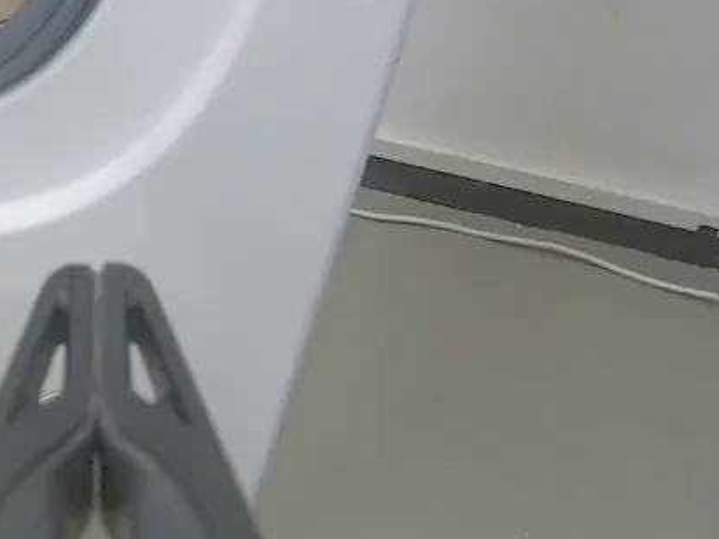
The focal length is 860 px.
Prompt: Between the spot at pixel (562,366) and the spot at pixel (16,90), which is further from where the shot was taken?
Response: spot at pixel (562,366)

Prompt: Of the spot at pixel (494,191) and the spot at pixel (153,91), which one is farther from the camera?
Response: spot at pixel (494,191)

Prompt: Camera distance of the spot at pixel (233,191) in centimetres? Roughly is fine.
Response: 45

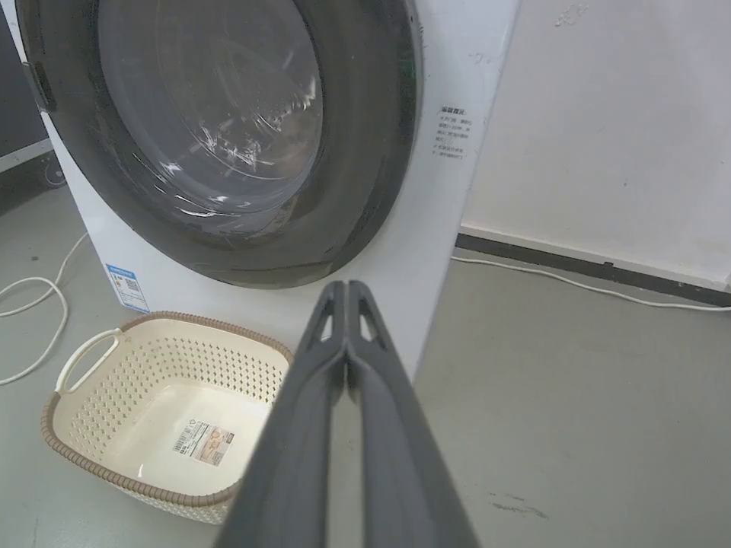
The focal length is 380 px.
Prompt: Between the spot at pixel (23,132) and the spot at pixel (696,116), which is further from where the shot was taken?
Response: spot at pixel (23,132)

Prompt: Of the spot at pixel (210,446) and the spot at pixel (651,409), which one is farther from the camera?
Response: spot at pixel (651,409)

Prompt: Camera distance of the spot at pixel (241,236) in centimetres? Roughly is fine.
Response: 47

